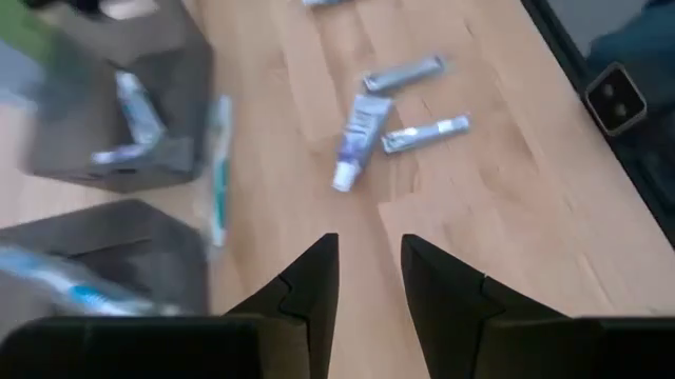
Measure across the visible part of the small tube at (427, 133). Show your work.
Real size ≈ 7.8 cm
Edges: (383, 145), (469, 123)
Apparent size = sqrt((469 - 383)^2 + (145 - 123)^2) = 89 px
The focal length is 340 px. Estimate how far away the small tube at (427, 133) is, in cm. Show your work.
Distance from the camera = focal length * real size / apparent size = 340 * 7.8 / 89 = 29.8 cm
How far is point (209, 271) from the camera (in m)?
0.313
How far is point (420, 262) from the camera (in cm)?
8.4
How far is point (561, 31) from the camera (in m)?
0.311
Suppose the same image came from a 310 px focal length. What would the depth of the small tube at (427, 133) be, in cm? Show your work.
Distance from the camera = focal length * real size / apparent size = 310 * 7.8 / 89 = 27.2 cm
